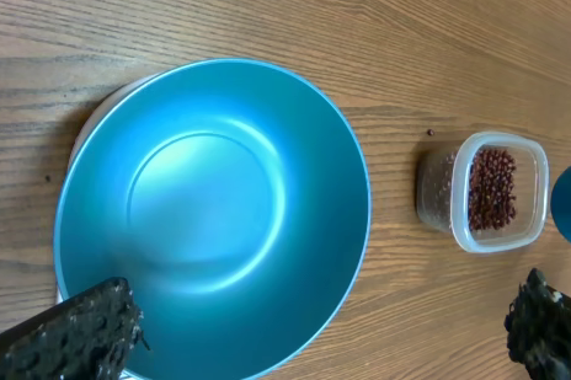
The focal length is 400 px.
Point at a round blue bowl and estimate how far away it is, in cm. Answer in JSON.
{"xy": [214, 207], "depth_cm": 26.3}
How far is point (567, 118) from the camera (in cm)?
64.3
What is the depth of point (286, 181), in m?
0.29
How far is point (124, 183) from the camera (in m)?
0.23
